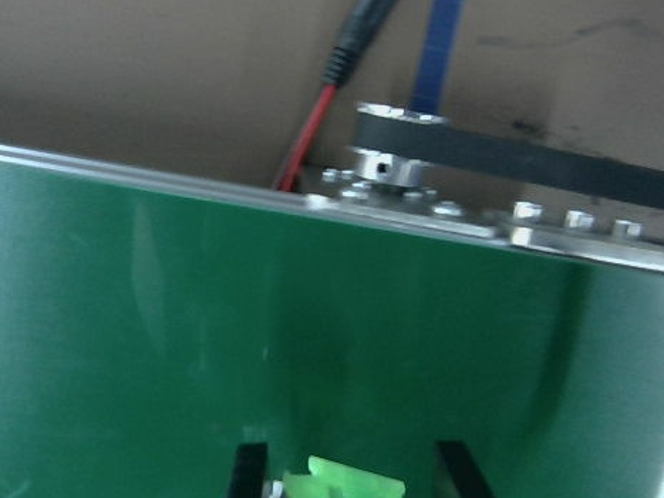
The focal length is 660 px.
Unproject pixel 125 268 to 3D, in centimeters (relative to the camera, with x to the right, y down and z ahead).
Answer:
(-5.0, 0.5, 15.7)

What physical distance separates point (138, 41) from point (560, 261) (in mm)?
147

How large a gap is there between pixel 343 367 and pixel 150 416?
0.051m

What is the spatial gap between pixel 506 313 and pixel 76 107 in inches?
5.94

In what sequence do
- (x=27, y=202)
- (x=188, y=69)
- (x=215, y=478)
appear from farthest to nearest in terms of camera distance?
(x=188, y=69), (x=215, y=478), (x=27, y=202)

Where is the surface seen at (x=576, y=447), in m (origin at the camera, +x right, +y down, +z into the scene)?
(0.067, 0.055, 0.185)

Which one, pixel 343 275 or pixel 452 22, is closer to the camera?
pixel 343 275

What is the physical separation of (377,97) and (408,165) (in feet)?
0.159

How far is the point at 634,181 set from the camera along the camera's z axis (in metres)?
0.177

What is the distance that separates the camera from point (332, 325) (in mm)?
167

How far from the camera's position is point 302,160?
227 mm

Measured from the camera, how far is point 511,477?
185 millimetres

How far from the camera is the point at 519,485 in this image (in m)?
0.186

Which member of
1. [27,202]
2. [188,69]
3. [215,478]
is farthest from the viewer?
[188,69]

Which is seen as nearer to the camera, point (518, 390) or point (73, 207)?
point (73, 207)

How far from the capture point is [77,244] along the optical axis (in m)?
0.155

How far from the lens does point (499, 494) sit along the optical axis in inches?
7.33

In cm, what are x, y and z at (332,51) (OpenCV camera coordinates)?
(0.0, -6.6, 21.9)

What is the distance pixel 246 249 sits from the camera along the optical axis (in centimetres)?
16.0

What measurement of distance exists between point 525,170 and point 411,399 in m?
0.069

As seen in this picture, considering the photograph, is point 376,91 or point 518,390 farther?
point 376,91

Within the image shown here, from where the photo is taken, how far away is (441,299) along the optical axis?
0.169 metres

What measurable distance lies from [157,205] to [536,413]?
0.375 ft
